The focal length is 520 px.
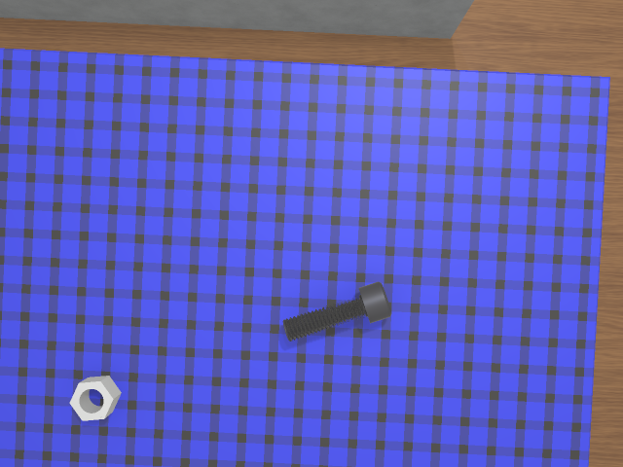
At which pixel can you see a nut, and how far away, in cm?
(85,402), 45.2 cm

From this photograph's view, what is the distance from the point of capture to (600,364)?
1.155 meters

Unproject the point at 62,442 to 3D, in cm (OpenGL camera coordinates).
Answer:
(-21.7, -18.2, -46.2)

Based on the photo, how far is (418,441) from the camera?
44.8cm

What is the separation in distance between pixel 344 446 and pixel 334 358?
7.7 cm

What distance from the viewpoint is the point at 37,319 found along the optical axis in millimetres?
461

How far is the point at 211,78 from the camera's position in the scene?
452 mm

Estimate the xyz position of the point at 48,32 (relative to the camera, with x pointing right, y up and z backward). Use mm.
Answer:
(-595, 455, -1199)

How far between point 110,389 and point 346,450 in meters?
0.208

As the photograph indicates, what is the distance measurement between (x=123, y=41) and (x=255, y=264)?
950 mm

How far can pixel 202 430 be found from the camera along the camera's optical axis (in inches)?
17.96

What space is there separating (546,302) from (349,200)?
0.191m

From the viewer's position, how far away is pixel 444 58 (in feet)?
3.810

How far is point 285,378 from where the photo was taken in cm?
45.3

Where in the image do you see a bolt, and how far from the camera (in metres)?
[324,317], 0.428 metres

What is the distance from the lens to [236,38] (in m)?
1.181
